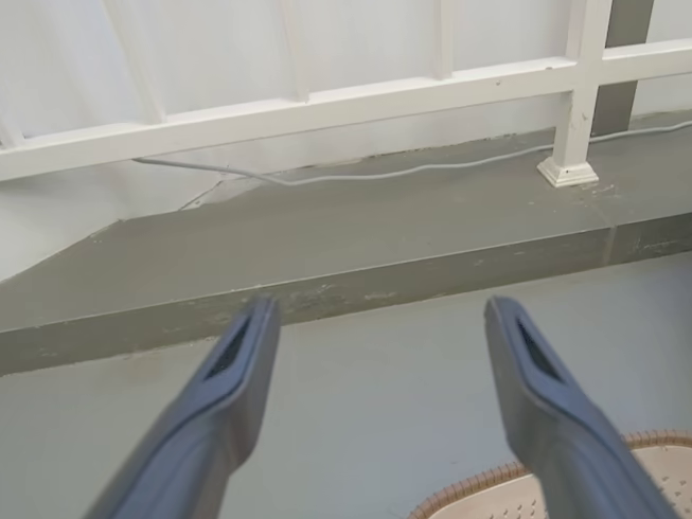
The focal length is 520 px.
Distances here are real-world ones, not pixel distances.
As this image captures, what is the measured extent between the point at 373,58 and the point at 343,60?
5.3 centimetres

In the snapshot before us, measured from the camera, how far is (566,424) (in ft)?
0.240

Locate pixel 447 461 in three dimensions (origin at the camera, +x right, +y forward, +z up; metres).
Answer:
(0.111, 0.544, -0.219)

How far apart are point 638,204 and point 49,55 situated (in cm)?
86.9

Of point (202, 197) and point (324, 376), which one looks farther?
point (202, 197)

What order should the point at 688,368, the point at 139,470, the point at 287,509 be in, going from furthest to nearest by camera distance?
the point at 688,368 → the point at 287,509 → the point at 139,470

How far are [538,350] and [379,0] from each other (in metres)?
0.907

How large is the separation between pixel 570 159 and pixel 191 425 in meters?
0.831

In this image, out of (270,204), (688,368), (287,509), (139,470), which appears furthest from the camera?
(270,204)

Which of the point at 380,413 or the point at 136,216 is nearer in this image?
the point at 380,413

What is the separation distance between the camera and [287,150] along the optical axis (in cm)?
99.7

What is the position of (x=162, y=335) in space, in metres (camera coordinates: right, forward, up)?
(-0.255, 0.723, -0.106)

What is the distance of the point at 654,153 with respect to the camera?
852 millimetres

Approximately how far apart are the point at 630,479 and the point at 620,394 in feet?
1.973

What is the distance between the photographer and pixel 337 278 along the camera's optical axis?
703 mm

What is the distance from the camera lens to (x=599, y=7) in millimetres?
665

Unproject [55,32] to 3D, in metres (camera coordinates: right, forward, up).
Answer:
(-0.404, 0.734, 0.317)

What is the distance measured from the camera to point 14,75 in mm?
707

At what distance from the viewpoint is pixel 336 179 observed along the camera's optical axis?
35.78 inches

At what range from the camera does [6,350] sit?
0.708m

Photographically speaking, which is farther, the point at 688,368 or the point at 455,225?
the point at 455,225

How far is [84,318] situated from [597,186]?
2.527 feet

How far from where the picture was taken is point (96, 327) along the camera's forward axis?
703 millimetres
